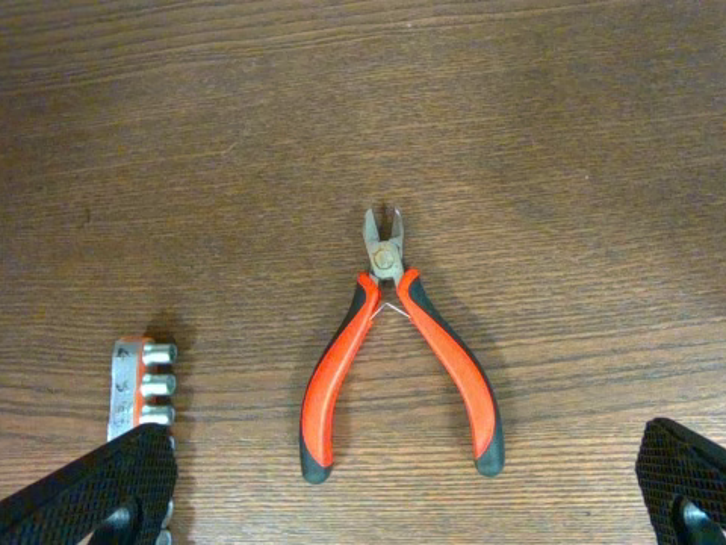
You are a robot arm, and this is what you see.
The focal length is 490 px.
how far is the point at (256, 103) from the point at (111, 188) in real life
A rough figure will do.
8 centimeters
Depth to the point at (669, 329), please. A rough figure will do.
17 centimeters
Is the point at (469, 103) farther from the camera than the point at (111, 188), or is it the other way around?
the point at (111, 188)
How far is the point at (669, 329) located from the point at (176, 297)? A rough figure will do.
20 centimeters
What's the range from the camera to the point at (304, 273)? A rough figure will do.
21 centimeters
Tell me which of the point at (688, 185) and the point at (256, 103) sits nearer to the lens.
the point at (688, 185)
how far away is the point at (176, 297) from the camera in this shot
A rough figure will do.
22 centimeters
